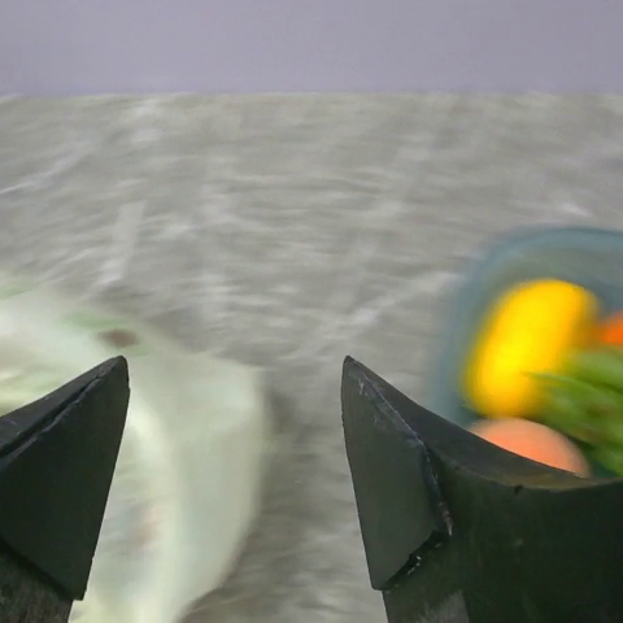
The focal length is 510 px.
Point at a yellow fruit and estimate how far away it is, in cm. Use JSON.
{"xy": [541, 318], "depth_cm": 35.6}
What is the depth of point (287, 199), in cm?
52.5
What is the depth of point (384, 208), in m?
0.492
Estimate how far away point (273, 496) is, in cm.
40.2
